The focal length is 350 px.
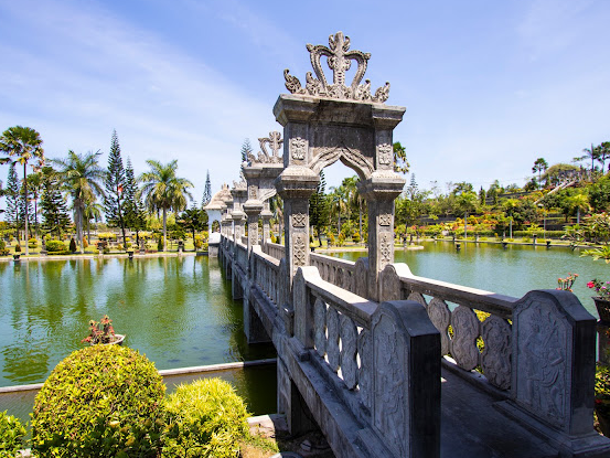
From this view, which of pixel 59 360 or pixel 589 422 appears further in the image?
pixel 59 360

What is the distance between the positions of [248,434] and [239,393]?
245 centimetres

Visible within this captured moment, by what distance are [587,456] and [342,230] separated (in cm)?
5150

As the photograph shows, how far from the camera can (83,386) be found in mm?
3870

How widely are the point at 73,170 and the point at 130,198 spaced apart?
912 cm

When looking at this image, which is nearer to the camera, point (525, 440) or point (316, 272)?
point (525, 440)

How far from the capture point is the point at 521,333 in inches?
110

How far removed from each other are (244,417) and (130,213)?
44.6 m

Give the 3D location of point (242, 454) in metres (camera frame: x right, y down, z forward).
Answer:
(-0.86, 3.04, 4.70)

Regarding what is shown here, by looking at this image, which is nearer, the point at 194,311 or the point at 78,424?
the point at 78,424

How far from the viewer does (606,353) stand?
5464 millimetres

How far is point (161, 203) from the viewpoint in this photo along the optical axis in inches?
1481

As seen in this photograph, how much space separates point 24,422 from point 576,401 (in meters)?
8.47

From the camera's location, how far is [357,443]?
2686 mm

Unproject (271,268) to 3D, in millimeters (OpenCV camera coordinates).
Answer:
(-736, 867, 7628)

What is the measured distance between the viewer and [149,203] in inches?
1505

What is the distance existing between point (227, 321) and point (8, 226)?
67695mm

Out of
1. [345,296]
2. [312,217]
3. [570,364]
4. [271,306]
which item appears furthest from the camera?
[312,217]

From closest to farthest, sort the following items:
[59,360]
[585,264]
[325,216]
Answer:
[59,360]
[585,264]
[325,216]

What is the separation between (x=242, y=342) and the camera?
10.6 m

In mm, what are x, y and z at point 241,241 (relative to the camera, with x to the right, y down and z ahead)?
(-3081, 574, 16578)

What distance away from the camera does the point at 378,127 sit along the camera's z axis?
568 cm

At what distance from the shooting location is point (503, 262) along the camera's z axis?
26221mm
